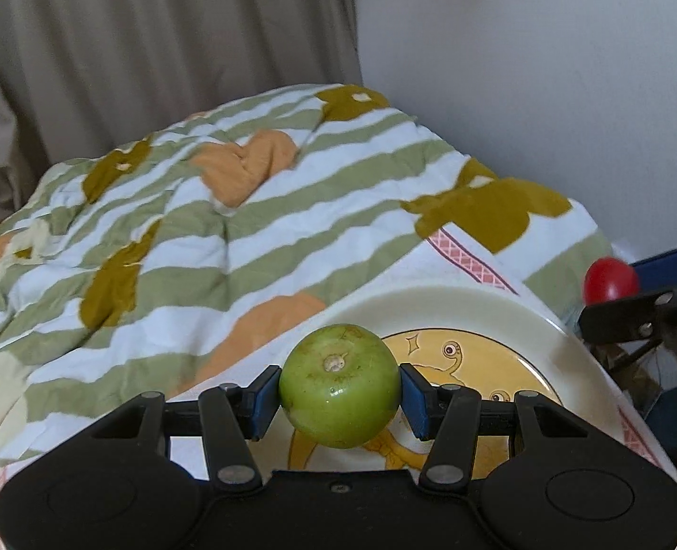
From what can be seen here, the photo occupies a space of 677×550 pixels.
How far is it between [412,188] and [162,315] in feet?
1.470

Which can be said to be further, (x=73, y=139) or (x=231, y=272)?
(x=73, y=139)

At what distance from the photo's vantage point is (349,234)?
0.489 metres

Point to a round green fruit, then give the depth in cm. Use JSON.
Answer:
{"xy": [338, 385], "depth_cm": 12.2}

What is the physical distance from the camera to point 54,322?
469 millimetres

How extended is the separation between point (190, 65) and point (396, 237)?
966mm

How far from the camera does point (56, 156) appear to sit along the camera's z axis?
2.762ft

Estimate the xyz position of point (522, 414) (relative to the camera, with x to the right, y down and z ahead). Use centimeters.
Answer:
(5.1, 3.8, 8.2)

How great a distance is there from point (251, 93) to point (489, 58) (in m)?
0.825

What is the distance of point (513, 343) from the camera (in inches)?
7.70

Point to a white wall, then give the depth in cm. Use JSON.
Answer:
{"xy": [530, 80], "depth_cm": 56.2}

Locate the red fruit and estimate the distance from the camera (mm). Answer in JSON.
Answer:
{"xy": [609, 281], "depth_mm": 120}

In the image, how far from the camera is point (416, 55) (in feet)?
2.664

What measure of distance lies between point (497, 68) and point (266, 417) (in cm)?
79.7

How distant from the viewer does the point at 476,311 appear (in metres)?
0.202

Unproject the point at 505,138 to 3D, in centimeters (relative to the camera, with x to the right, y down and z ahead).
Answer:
(38.4, -31.8, 70.9)

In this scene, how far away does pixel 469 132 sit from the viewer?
805mm

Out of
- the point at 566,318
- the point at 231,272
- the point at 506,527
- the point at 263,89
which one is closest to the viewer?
the point at 506,527

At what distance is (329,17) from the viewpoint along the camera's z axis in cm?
95.4

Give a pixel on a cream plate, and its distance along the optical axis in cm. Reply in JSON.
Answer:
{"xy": [473, 308], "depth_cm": 20.2}

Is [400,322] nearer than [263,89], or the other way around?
[400,322]
